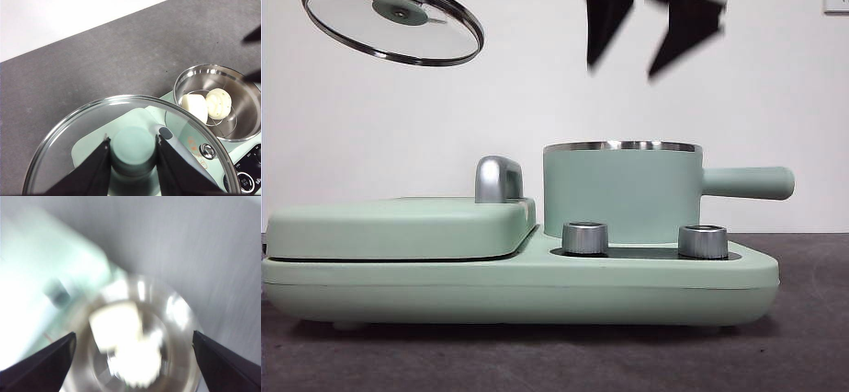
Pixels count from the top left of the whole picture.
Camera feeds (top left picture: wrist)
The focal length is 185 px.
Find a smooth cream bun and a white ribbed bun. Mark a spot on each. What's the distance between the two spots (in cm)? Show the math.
Smooth cream bun: pixel (195, 105), depth ≈ 33.8 cm
White ribbed bun: pixel (219, 103), depth ≈ 34.4 cm
Gap across the image ≈ 4.7 cm
Depth gap = 34.4 - 33.8 = 0.6 cm
Distance = √(gap across the image² + depth gap²) = √(4.7² + 0.6²) = 4.7 cm
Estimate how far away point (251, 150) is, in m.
0.36
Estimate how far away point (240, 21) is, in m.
0.68
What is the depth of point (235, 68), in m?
0.55
